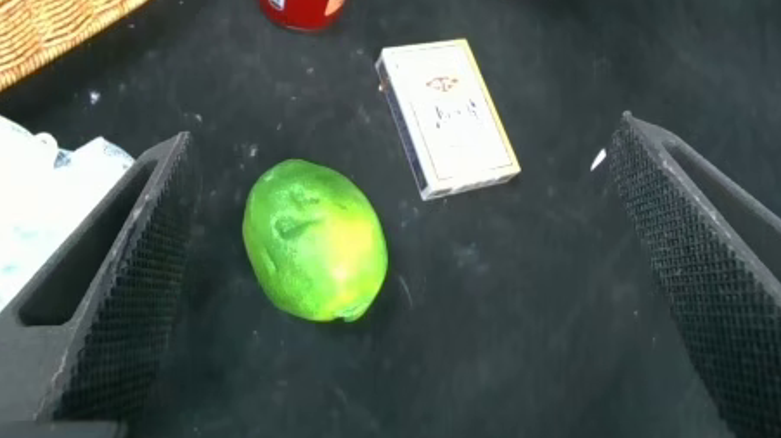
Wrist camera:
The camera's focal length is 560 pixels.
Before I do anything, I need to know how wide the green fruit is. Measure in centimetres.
6.5 cm

